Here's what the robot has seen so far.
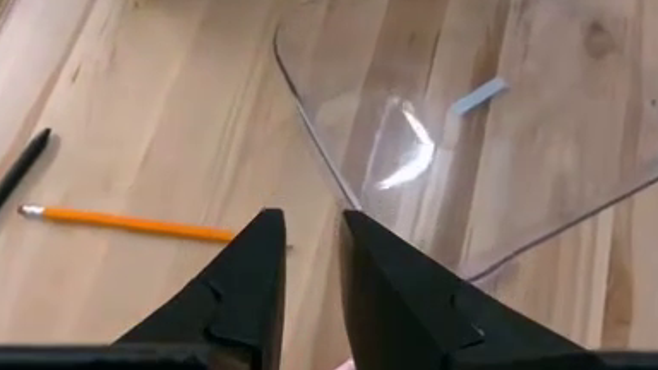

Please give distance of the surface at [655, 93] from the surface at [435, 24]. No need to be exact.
156mm
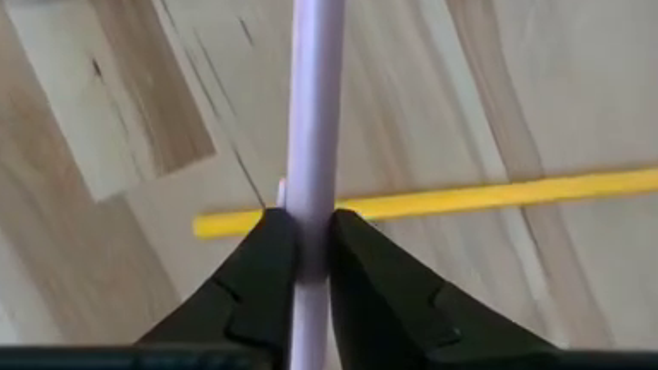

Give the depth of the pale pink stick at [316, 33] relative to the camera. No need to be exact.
91mm
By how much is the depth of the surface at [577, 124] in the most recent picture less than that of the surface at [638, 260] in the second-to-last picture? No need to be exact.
173mm
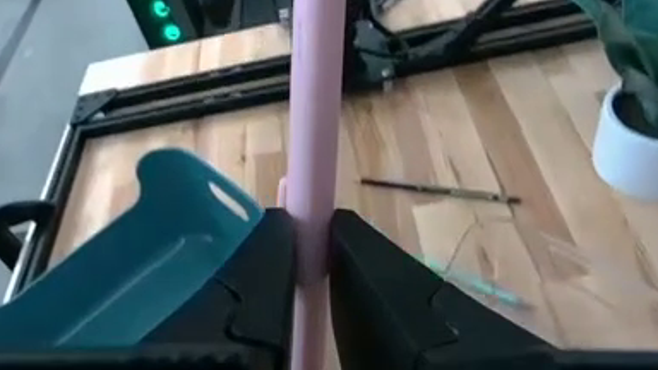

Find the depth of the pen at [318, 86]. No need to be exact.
93mm
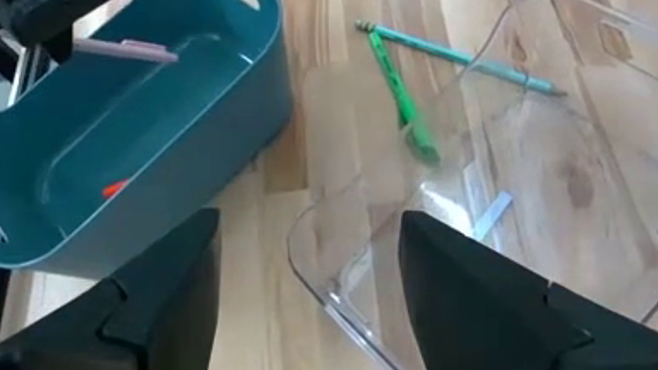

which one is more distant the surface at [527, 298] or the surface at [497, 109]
the surface at [497, 109]
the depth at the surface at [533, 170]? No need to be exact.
431mm
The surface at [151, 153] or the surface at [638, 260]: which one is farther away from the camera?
the surface at [151, 153]
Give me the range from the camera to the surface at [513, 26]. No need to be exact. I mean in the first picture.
418mm
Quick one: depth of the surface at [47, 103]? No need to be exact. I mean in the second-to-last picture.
2415mm
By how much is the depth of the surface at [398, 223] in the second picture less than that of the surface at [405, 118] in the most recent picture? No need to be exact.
271mm
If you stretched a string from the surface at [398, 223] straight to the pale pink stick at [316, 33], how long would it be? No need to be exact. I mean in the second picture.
113mm
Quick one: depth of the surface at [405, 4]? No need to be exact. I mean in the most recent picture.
514mm
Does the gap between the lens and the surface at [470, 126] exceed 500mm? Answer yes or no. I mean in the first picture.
no
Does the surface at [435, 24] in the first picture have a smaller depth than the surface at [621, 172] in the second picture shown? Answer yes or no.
no
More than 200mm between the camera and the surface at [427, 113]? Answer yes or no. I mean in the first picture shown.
yes
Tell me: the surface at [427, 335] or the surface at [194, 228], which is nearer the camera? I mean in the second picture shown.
the surface at [427, 335]
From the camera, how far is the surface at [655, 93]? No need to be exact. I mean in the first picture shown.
403mm
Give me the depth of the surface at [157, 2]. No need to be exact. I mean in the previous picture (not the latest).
2126mm
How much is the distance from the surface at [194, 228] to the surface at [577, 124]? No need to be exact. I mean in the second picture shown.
135mm
